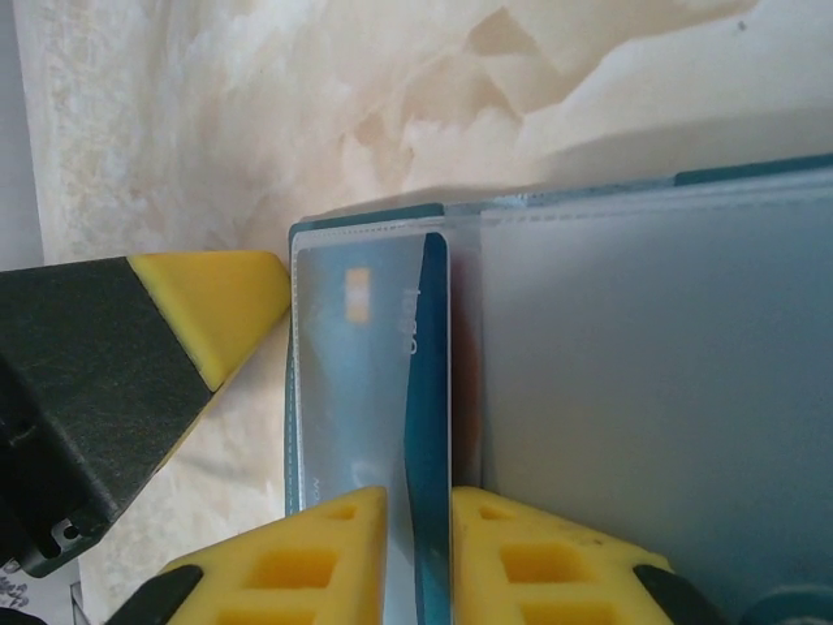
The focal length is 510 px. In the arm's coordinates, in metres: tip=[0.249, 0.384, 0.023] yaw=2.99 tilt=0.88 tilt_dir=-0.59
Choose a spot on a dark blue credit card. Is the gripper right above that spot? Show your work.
Dark blue credit card: pixel (430, 352)
Spot straight below the gripper: (444, 500)
Error right in the picture ≈ -0.006 m
Error up in the picture ≈ 0.027 m
Picture right, in the arm's axes = (cos(yaw), sin(yaw)) = (cos(2.99), sin(2.99)) = (-0.989, 0.151)
Picture up, in the arm's axes = (-sin(yaw), cos(yaw)) = (-0.151, -0.989)
Move = error right × picture right + error up × picture up = -0.006 × (-0.989, 0.151) + 0.027 × (-0.151, -0.989) = (0.002, -0.028) m
Target = tip + move = (0.249, 0.384) + (0.002, -0.028) = (0.251, 0.356) m
Length of the move = √(0.002² + (-0.028)²) = 0.028 m
Lined up (within 0.02 m)? 0.028 ≥ 0.02, so no
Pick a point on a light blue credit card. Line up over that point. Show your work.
Light blue credit card: pixel (349, 365)
Spot straight below the gripper: (444, 500)
Error right in the picture ≈ -0.035 m
Error up in the picture ≈ 0.021 m
Picture right, in the arm's axes = (cos(yaw), sin(yaw)) = (cos(2.99), sin(2.99)) = (-0.989, 0.151)
Picture up, in the arm's axes = (-sin(yaw), cos(yaw)) = (-0.151, -0.989)
Move = error right × picture right + error up × picture up = -0.035 × (-0.989, 0.151) + 0.021 × (-0.151, -0.989) = (0.031, -0.026) m
Target = tip + move = (0.249, 0.384) + (0.031, -0.026) = (0.280, 0.358) m
Length of the move = √(0.031² + (-0.026)²) = 0.040 m
Lined up to begin with (within 0.02 m)? 0.040 ≥ 0.02, so no
